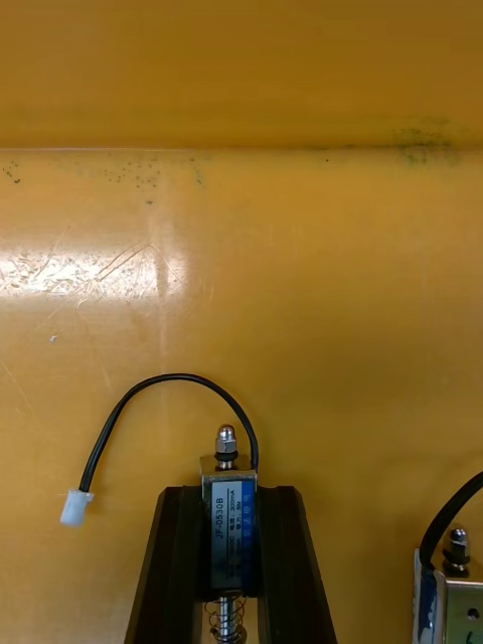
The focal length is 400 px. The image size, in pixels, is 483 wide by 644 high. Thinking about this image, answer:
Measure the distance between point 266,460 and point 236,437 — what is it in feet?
0.03

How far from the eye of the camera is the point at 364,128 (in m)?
0.10

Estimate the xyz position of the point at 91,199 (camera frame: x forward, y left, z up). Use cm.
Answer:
(11.2, 4.0, 3.2)

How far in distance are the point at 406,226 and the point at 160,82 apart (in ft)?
0.25

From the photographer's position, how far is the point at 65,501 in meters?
0.11

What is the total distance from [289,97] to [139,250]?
55mm

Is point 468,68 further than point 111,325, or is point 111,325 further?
point 111,325

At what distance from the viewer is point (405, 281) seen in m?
0.11

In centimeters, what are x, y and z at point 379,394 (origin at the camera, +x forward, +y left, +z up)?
(11.2, -4.2, -2.3)

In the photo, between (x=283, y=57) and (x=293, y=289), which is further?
(x=293, y=289)

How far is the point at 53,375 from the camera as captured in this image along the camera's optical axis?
110 millimetres

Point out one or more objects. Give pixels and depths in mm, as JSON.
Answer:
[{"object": "white plug", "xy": [75, 505], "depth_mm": 107}]

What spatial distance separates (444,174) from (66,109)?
0.10 m

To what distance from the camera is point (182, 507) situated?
3.62 inches

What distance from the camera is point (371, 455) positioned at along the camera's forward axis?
111 millimetres

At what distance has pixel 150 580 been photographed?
0.239 ft

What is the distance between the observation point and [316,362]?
0.11m
